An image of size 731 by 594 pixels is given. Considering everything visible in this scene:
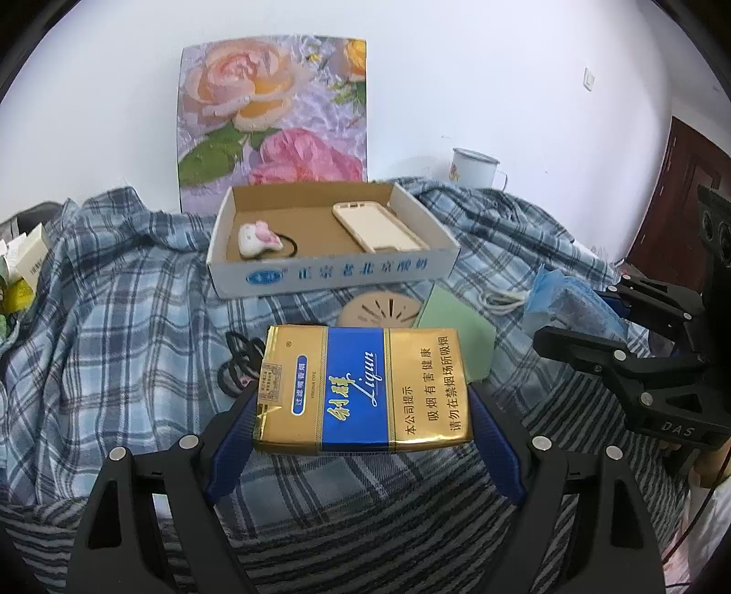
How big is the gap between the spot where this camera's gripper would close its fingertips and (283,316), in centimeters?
12.0

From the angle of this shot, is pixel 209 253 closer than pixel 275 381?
No

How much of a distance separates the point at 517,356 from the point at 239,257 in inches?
11.31

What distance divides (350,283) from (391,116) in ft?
1.415

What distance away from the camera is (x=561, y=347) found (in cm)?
11.6

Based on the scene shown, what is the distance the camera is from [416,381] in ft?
0.355

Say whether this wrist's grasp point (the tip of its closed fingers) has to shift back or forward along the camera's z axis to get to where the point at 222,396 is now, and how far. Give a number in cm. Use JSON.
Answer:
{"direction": "forward", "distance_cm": 1.9}

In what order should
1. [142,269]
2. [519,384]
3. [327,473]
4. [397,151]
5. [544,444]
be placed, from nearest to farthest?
[544,444], [327,473], [519,384], [142,269], [397,151]

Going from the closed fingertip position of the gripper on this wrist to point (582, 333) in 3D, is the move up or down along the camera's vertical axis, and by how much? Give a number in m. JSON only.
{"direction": "up", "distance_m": 0.022}

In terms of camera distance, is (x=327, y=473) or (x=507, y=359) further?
(x=507, y=359)

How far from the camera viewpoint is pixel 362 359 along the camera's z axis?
11.3 cm

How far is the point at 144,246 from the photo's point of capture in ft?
0.864

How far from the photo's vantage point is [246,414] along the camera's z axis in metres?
0.088

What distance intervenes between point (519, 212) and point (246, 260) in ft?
1.547

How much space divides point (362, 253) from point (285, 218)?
0.538 feet

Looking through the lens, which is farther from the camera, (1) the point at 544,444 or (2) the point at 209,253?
(2) the point at 209,253

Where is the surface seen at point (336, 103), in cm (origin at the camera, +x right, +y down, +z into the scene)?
(-4.4, -31.5, 34.7)

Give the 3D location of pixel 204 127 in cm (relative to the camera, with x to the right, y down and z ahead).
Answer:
(-22.9, -25.8, 29.1)

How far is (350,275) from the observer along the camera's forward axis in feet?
0.819

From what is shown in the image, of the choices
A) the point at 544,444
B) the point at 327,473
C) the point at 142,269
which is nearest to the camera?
the point at 544,444

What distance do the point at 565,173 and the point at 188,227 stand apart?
119.5cm

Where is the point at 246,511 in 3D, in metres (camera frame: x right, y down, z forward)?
(-0.063, 0.108, 0.111)

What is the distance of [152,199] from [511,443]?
56.2 centimetres

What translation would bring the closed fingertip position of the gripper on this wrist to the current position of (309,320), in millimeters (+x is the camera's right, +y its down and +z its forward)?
(-46, -24, 98)

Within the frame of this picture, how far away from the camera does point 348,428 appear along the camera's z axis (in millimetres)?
96

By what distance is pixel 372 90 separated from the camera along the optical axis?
42.0cm

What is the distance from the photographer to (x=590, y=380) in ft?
0.567
